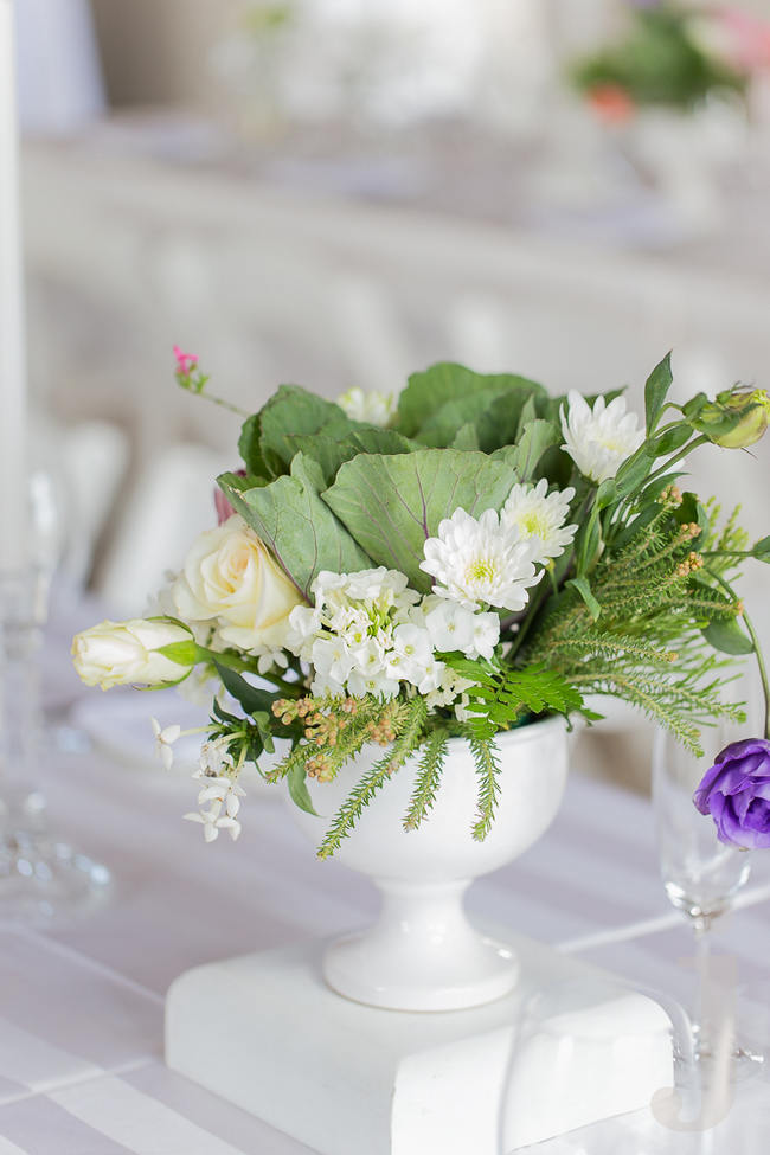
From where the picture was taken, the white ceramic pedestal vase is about one hundred twenty-nine centimetres away.
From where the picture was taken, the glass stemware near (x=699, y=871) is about one hundred thirty-six centimetres away.
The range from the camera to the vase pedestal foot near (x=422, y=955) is one hundred thirty-two centimetres.
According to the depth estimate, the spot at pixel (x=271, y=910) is one hundred fifty-eight centimetres from the camera.
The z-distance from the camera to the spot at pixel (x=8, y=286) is one hundred fifty-five centimetres.
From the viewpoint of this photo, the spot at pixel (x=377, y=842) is one hundred twenty-eight centimetres away.
